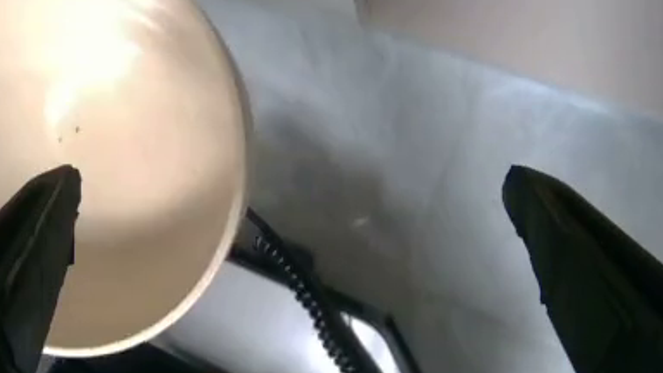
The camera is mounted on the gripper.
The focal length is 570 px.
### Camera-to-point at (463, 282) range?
Approx. 681 mm

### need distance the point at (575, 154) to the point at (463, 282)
Approx. 188 mm

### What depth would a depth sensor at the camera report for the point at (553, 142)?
Approx. 669 mm

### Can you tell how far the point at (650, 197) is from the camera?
Approx. 658 mm

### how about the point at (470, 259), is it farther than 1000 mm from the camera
No

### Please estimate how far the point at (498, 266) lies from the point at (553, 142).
Approx. 152 mm

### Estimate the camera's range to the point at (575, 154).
Approx. 667 mm

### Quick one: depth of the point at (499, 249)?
Approx. 676 mm

